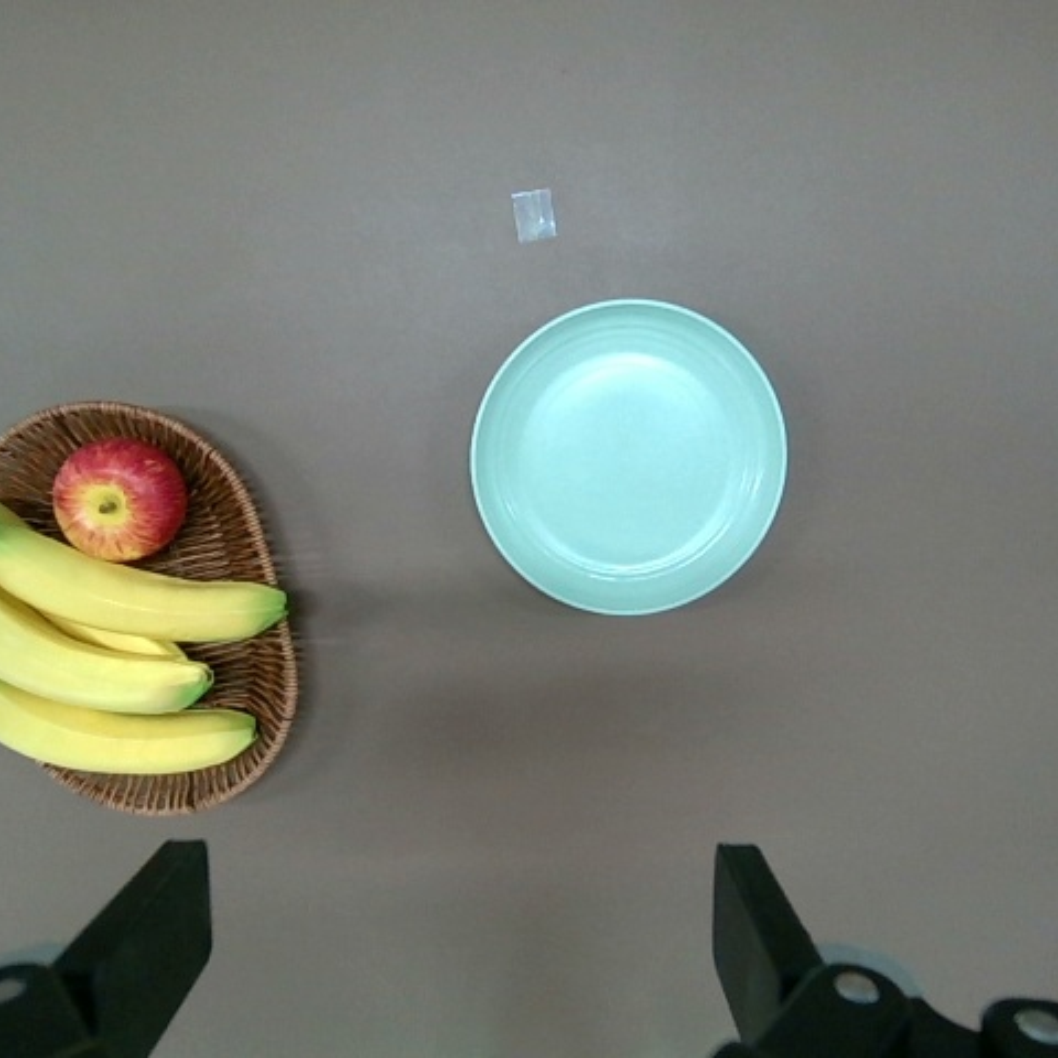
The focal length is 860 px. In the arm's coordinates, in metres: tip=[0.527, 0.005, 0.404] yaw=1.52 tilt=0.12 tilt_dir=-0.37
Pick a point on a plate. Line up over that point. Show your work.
Plate: pixel (631, 428)
Spot straight below the gripper: (525, 512)
Offset right in the picture ≈ 0.069 m
Offset up in the picture ≈ 0.053 m
Picture right, in the arm's axes = (cos(yaw), sin(yaw)) = (cos(1.52), sin(1.52)) = (0.051, 0.999)
Picture up, in the arm's axes = (-sin(yaw), cos(yaw)) = (-0.999, 0.051)
Move = offset right × picture right + offset up × picture up = 0.069 × (0.051, 0.999) + 0.053 × (-0.999, 0.051) = (-0.049, 0.072) m
New position = tip + move = (0.527, 0.005) + (-0.049, 0.072) = (0.478, 0.077) m
Length of the move = √((-0.049)² + 0.072²) = 0.087 m
Already lined up (within 0.02 m)? 0.087 ≥ 0.02, so no
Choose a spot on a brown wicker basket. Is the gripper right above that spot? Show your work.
Brown wicker basket: pixel (219, 545)
Spot straight below the gripper: (525, 512)
Offset right in the picture ≈ -0.203 m
Offset up in the picture ≈ -0.020 m
Picture right, in the arm's axes = (cos(yaw), sin(yaw)) = (cos(1.52), sin(1.52)) = (0.051, 0.999)
Picture up, in the arm's axes = (-sin(yaw), cos(yaw)) = (-0.999, 0.051)
Move = offset right × picture right + offset up × picture up = -0.203 × (0.051, 0.999) + (-0.020) × (-0.999, 0.051) = (0.010, -0.204) m
New position = tip + move = (0.527, 0.005) + (0.010, -0.204) = (0.537, -0.199) m
Length of the move = √(0.010² + (-0.204)²) = 0.204 m
Lined up (within 0.02 m)? 0.204 ≥ 0.02, so no
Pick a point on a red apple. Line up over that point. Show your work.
Red apple: pixel (117, 490)
Spot straight below the gripper: (525, 512)
Offset right in the picture ≈ -0.238 m
Offset up in the picture ≈ 0.026 m
Picture right, in the arm's axes = (cos(yaw), sin(yaw)) = (cos(1.52), sin(1.52)) = (0.051, 0.999)
Picture up, in the arm's axes = (-sin(yaw), cos(yaw)) = (-0.999, 0.051)
Move = offset right × picture right + offset up × picture up = -0.238 × (0.051, 0.999) + 0.026 × (-0.999, 0.051) = (-0.038, -0.236) m
New position = tip + move = (0.527, 0.005) + (-0.038, -0.236) = (0.489, -0.231) m
Length of the move = √((-0.038)² + (-0.236)²) = 0.239 m
Already lined up (within 0.02 m)? 0.239 ≥ 0.02, so no
